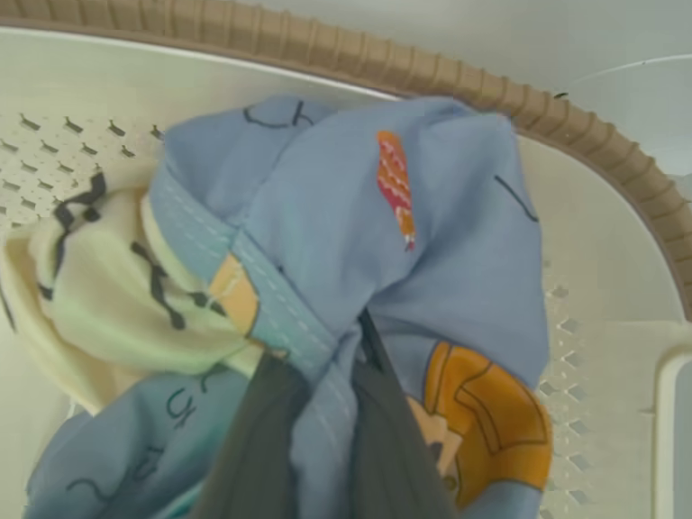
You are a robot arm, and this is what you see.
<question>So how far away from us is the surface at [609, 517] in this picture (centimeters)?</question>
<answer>14.6 cm</answer>
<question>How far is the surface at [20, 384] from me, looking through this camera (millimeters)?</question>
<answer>207 mm</answer>
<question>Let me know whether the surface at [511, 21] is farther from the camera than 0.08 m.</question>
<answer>yes</answer>
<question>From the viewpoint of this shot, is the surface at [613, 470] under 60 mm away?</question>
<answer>no</answer>
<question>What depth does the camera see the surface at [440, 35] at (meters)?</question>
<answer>0.143 m</answer>
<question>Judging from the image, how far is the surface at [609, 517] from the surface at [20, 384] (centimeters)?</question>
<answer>24.8 cm</answer>
